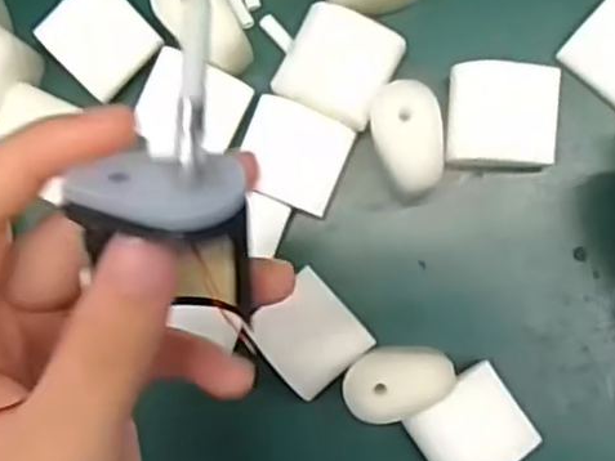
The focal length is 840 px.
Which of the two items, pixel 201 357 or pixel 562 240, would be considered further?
pixel 562 240

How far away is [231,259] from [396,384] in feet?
0.390

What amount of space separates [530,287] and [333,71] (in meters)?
0.105

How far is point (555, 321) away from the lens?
309 mm

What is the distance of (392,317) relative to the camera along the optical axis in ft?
1.020

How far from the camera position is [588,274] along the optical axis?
30.8 cm

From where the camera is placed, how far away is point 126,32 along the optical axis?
0.311 m

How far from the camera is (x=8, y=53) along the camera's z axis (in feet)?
0.980

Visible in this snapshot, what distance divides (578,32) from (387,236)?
0.095 m

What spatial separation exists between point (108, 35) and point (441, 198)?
13.5 centimetres

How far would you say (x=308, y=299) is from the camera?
30.4 cm

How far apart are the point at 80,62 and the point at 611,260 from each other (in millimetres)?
202

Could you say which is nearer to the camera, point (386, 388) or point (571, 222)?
point (386, 388)

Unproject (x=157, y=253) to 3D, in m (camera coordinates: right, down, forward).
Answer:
(-0.029, 0.004, 0.163)

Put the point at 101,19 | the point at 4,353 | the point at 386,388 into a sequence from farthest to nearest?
the point at 101,19
the point at 386,388
the point at 4,353

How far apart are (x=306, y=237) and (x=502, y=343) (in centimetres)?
8.1

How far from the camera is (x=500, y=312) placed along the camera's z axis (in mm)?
311

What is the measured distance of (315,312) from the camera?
303mm

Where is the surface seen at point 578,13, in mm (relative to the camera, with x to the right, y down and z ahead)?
(93, -75, 308)

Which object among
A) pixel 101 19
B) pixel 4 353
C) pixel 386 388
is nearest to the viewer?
pixel 4 353

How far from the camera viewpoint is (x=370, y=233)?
311 mm

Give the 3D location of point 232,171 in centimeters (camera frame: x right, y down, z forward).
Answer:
(-1.4, -1.1, 16.2)
